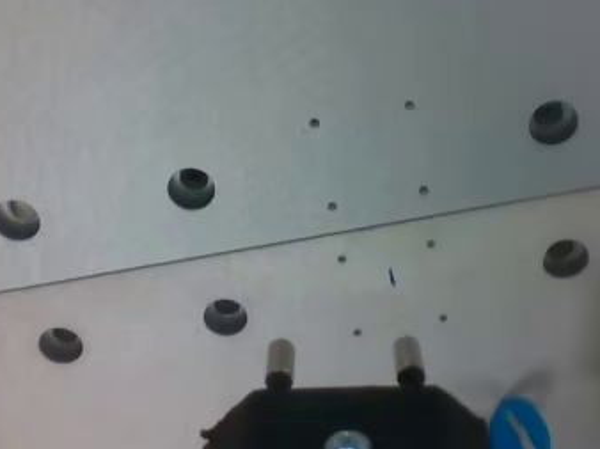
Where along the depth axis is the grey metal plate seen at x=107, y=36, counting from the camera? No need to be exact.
I'd estimate 39 cm.
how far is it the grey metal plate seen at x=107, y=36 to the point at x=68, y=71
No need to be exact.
Roughly 2 cm in a straight line.
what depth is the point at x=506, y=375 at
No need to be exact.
46 cm from the camera.
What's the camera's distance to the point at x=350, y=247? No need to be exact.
Depth: 43 cm.
